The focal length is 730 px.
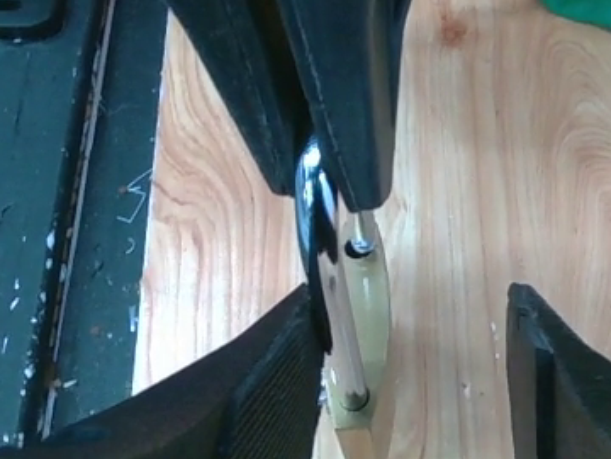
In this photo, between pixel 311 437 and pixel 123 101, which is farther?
pixel 123 101

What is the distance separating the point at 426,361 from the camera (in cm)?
24.1

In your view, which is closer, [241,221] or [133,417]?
[133,417]

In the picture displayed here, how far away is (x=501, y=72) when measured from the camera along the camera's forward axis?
0.286 meters

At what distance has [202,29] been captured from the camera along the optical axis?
91 millimetres

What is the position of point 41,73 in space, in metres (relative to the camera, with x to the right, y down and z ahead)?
(-0.098, -0.059, 0.298)

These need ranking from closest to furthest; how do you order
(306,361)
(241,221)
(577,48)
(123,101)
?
(306,361), (241,221), (577,48), (123,101)

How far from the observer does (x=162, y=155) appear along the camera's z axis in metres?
0.279

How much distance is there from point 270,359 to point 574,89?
0.223m

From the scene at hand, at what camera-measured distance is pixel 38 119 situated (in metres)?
0.290

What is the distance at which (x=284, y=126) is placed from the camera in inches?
4.16

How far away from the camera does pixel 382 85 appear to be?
3.99 inches

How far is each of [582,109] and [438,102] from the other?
5.8 centimetres

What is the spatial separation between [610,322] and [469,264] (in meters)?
0.053

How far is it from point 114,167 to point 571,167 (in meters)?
0.176

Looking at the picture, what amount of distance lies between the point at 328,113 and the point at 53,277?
0.634 ft

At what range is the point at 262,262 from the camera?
26.0 centimetres

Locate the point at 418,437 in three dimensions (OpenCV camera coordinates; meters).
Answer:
(0.036, 0.066, 0.231)

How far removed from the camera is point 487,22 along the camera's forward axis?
297 mm

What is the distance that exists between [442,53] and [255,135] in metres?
0.204

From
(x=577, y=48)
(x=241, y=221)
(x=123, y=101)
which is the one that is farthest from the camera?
(x=123, y=101)

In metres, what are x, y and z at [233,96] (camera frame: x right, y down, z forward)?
(-0.009, -0.018, 0.101)

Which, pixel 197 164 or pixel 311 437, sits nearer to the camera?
pixel 311 437
